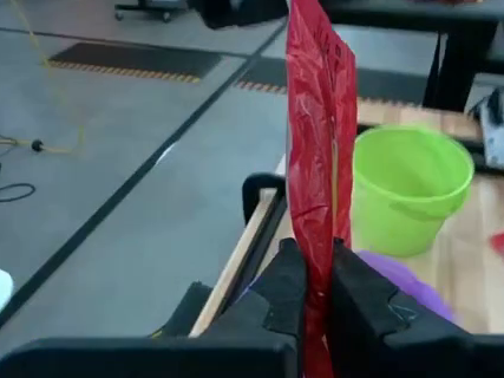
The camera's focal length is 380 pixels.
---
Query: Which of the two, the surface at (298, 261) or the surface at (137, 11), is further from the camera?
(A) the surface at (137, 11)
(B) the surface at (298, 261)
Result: (A)
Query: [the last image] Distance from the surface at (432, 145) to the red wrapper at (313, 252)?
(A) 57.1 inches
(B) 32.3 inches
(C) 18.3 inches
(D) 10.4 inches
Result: (C)
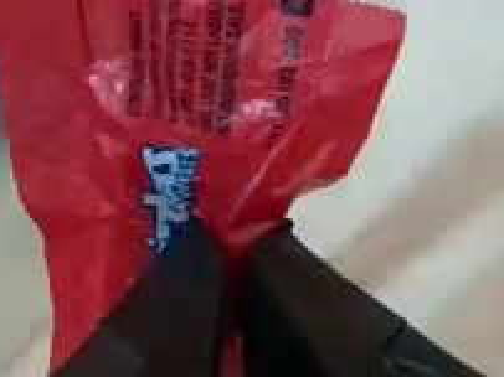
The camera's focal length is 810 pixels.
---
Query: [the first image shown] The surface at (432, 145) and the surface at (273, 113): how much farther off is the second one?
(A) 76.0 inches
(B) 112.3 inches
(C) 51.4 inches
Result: (A)
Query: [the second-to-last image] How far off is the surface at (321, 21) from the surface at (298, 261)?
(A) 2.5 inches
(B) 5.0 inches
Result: (A)
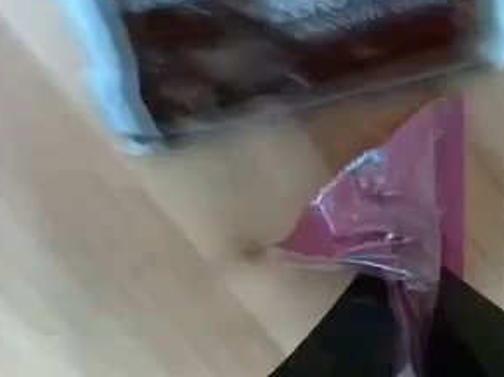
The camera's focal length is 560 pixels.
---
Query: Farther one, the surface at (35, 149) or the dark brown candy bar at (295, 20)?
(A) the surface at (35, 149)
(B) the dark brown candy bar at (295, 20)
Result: (A)
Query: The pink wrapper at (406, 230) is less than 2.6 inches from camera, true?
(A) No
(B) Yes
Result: (A)
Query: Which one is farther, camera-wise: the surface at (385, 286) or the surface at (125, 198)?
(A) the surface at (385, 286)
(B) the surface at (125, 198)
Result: (B)
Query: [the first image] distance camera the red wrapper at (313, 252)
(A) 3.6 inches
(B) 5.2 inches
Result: (A)
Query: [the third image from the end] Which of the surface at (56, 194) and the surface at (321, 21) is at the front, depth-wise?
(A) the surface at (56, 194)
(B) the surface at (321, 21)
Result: (B)
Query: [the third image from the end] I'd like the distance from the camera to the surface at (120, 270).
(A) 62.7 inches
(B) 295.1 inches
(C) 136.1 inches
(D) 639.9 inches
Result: (A)
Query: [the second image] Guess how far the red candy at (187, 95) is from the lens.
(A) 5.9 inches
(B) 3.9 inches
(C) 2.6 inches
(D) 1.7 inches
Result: (B)
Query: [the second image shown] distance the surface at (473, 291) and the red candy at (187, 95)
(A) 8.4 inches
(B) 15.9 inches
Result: (A)
